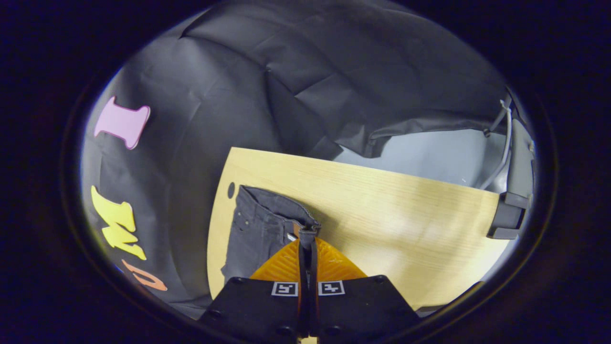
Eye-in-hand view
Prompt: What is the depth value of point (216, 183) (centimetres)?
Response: Approximately 55.4 cm.

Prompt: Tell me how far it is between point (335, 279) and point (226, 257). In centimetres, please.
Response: Best guess: 44.7 cm.

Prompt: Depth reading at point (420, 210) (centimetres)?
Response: About 12.5 cm from the camera.

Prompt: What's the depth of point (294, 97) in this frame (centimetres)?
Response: Approximately 68.0 cm.

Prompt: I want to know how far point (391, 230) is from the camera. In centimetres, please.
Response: That's 14.0 cm.

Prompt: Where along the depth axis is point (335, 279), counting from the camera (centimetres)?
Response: The depth is 7.1 cm.

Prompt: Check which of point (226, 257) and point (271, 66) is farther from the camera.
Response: Point (271, 66).

